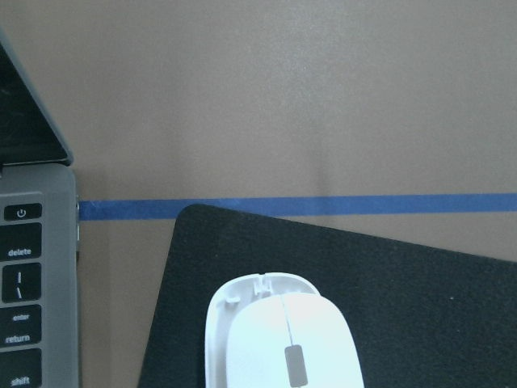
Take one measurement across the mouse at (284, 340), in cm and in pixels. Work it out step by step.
True size ≈ 5.2 cm
Opposite edges: (227, 340), (352, 340)
Apparent size = 352 - 227 = 125 px
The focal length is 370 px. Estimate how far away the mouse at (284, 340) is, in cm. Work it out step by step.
Distance from the camera = focal length × true size / apparent size = 370 × 5.2 / 125 = 15.4 cm
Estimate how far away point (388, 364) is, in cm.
18.3
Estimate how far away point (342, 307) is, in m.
0.187
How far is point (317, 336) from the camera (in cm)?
14.9
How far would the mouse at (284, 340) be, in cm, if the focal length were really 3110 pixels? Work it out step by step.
Distance from the camera = focal length × true size / apparent size = 3110 × 5.2 / 125 = 129.4 cm
